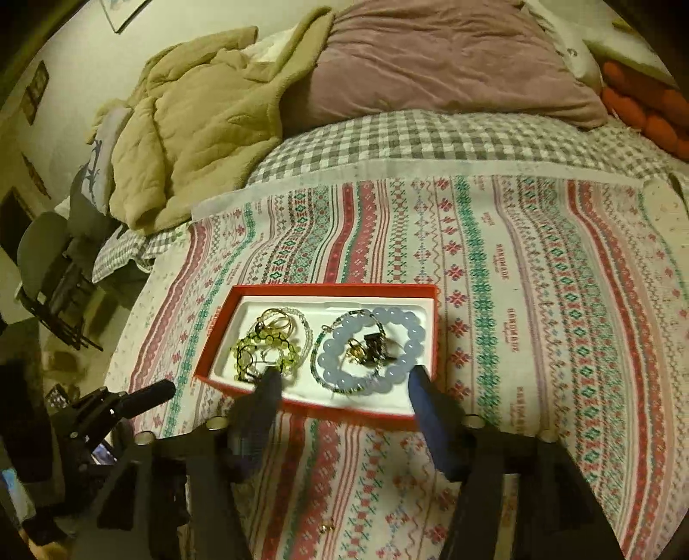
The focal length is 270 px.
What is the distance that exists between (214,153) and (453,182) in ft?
1.695

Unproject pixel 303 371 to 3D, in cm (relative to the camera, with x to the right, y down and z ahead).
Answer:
(-3.1, 5.0, 18.9)

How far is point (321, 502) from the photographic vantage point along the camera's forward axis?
0.161 m

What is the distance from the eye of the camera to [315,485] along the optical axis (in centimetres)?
16.9

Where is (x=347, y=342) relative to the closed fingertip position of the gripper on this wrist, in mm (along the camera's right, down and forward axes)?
(0, -8, 62)

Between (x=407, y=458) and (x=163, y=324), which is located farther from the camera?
(x=163, y=324)

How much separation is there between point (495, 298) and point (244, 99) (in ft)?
2.027

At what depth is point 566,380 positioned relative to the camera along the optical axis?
0.488 feet

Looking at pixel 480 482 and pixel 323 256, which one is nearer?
pixel 480 482

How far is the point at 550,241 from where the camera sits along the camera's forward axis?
213mm

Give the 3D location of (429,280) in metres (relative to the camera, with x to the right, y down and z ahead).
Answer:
(0.080, -0.022, 0.244)

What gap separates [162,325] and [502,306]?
1.481 feet

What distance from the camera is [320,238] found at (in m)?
0.327

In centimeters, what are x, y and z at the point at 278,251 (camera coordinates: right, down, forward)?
(-8.4, -6.5, 32.2)

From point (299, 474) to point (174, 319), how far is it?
0.303 m

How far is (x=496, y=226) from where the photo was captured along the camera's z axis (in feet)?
0.814

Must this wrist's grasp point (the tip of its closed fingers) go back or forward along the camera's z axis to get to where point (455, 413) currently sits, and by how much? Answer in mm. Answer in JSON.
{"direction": "back", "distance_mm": 48}

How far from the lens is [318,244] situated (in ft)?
1.034

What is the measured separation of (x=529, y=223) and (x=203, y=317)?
1.315 feet

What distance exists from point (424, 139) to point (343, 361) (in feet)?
1.102

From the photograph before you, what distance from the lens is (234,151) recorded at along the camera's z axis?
1.625 feet

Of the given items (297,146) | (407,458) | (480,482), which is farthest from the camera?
(297,146)

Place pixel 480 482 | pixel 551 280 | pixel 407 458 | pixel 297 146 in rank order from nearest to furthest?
pixel 480 482, pixel 407 458, pixel 551 280, pixel 297 146

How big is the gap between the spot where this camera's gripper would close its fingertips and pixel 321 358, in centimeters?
6.2

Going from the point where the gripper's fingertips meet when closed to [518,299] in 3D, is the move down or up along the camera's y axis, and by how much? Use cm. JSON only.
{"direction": "up", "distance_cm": 4.0}

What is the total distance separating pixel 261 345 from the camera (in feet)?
0.696
